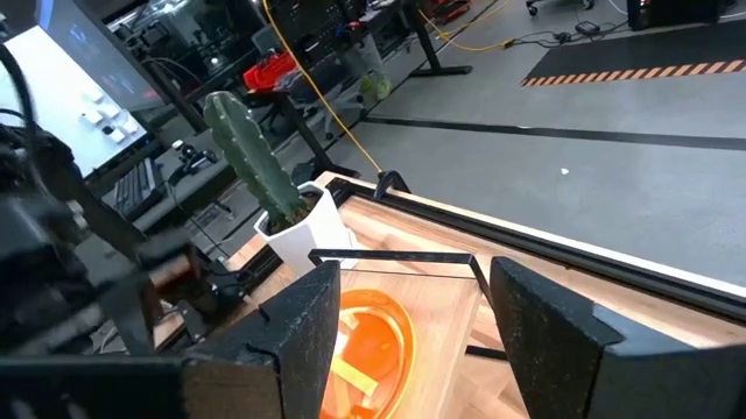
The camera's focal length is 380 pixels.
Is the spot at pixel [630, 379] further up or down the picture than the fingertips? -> down
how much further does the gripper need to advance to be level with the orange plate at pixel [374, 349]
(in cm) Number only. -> 17.9
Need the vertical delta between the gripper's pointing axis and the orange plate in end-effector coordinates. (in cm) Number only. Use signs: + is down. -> 18.2
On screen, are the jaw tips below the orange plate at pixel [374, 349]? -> no
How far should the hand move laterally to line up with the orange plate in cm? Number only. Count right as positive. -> -1.6
